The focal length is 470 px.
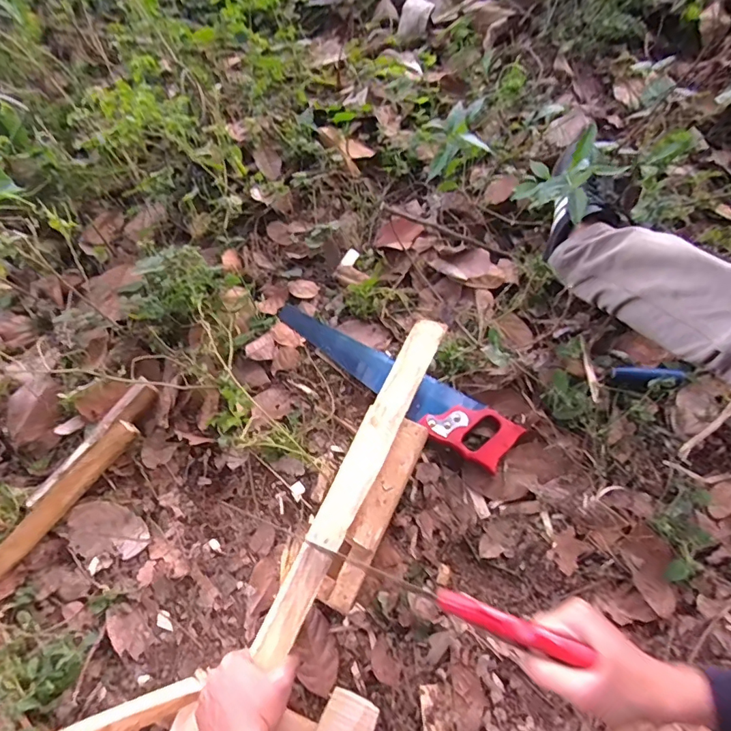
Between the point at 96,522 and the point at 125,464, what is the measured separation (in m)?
0.09

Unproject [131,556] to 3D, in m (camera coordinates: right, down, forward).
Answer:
(-0.341, 0.279, 0.685)

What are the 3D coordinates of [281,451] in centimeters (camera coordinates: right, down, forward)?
(-12.8, 13.1, 72.0)

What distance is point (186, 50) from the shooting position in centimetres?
95.2

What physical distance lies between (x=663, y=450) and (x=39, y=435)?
956mm

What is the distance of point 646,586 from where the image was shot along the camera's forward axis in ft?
2.01

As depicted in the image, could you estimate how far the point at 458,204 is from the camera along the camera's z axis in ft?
3.04

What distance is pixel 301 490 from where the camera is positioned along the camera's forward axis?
2.313 feet

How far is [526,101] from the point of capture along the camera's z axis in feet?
3.48

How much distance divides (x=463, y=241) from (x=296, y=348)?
36.1cm

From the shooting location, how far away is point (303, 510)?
69.6cm

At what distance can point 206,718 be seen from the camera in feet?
1.66

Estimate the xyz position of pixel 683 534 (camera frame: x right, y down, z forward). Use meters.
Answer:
(0.430, 0.228, 0.635)

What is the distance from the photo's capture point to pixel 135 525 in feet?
2.31

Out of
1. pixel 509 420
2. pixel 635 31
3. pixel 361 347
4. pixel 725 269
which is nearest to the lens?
pixel 725 269

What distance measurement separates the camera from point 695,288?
1.808 feet

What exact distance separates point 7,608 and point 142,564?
0.587ft

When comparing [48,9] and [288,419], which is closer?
[288,419]

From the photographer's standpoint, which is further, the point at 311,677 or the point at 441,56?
the point at 441,56

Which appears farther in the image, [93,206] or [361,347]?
[93,206]

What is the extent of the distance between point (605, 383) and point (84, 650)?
31.80 inches

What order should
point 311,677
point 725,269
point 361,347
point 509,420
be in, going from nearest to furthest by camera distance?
point 725,269, point 311,677, point 509,420, point 361,347

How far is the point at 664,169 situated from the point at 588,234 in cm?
32.2
